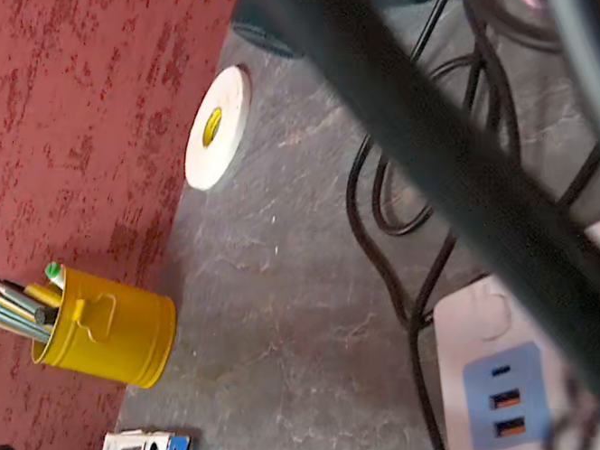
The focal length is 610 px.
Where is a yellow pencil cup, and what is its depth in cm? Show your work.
Position in the image: (112, 336)
Opposite edges: (58, 316), (171, 350)
Apparent span = √((171 − 58)² + (350 − 316)²) = 118 px
True span ≈ 11.2 cm
Distance from the camera = focal length × true span ÷ apparent span = 610 × 11.2 ÷ 118 = 57.9 cm
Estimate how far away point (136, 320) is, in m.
0.587
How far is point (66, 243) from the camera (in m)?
0.711
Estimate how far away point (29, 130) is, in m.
0.682
